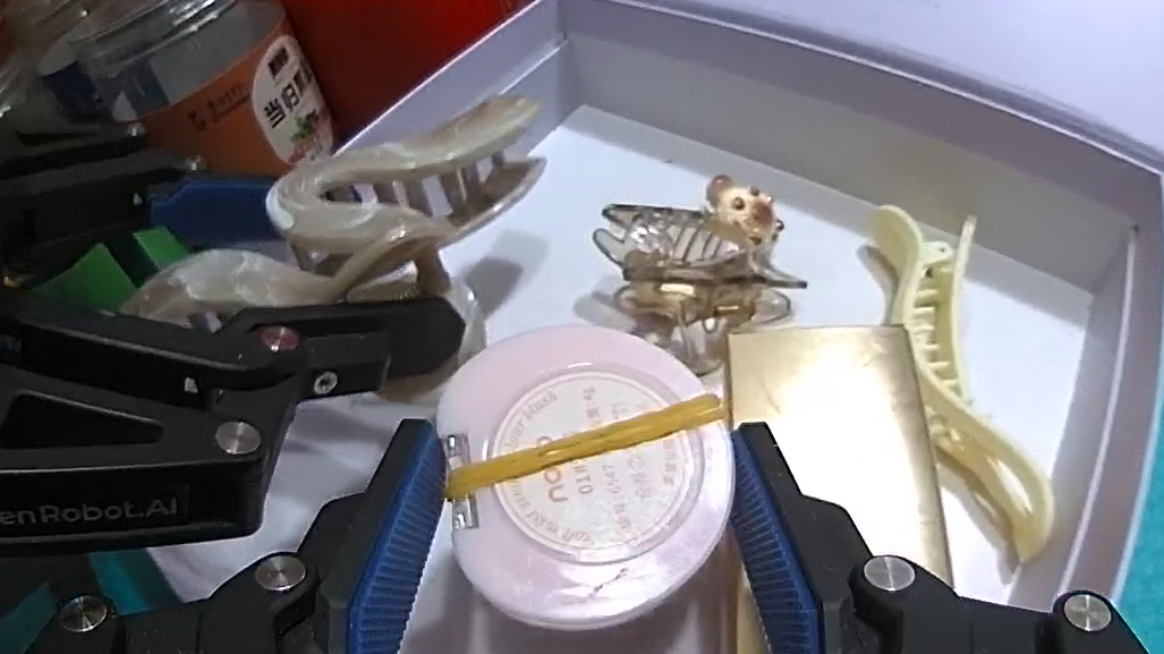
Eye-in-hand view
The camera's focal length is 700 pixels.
Operator: The round pink compact width? Reply in plain English.
Robot: The true width of the round pink compact is 4.7 centimetres.
Operator: Checking: how far is the round pink compact from my camera right now? Reply in plain English.
Robot: Looking through the camera, the round pink compact is about 10.8 centimetres away.
